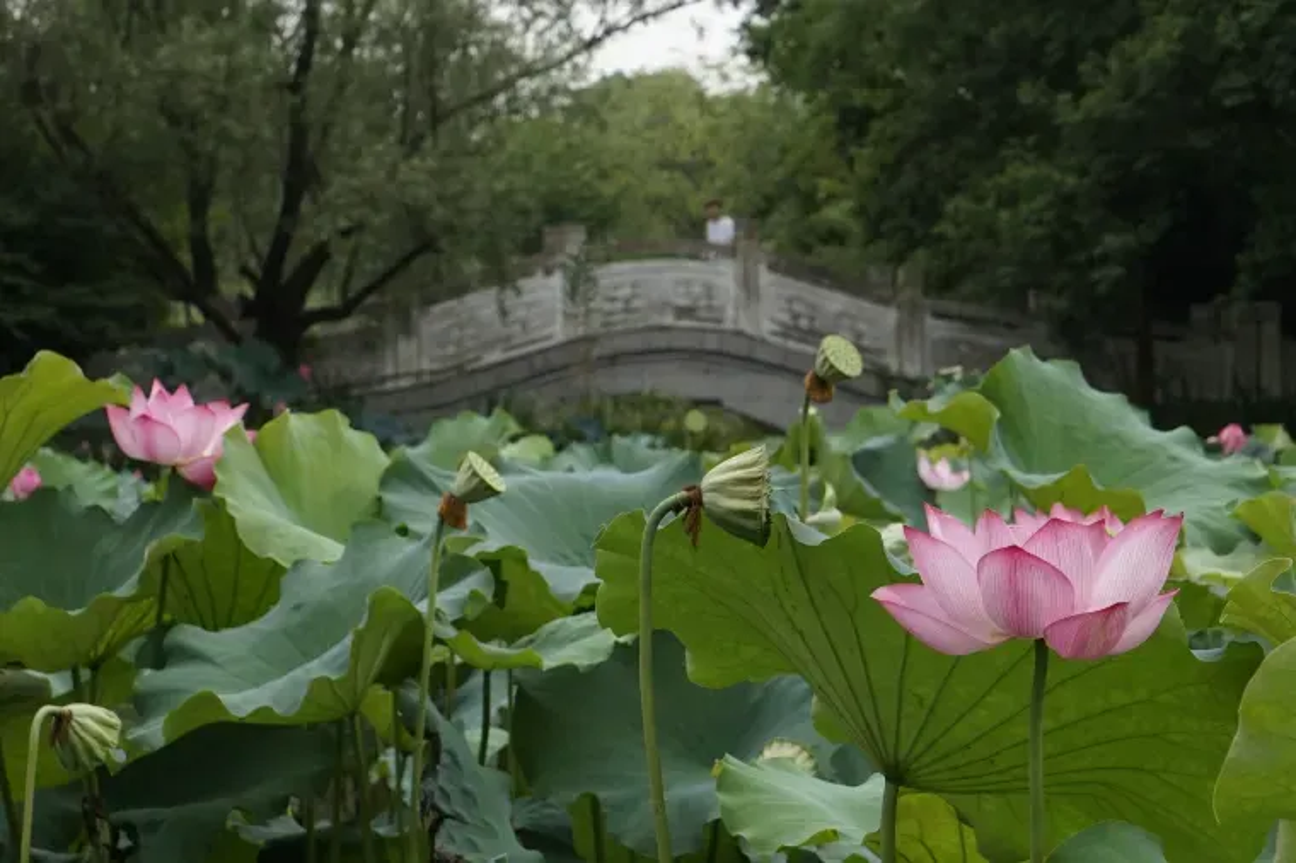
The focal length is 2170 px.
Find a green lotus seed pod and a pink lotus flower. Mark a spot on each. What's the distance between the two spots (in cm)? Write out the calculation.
Green lotus seed pod: pixel (740, 495), depth ~ 164.5 cm
Pink lotus flower: pixel (1037, 585), depth ~ 157.0 cm
Difference in the image plane ~ 22.0 cm
Depth difference = 164.5 - 157.0 = 7.5 cm
Distance = sqrt(difference in the image plane**2 + depth difference**2) = sqrt(22.0**2 + 7.5**2) = 23.2 cm
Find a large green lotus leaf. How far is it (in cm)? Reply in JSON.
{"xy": [1100, 440], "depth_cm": 291.8}
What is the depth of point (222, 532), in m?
2.25
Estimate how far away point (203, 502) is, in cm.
223.2
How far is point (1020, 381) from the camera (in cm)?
294.0
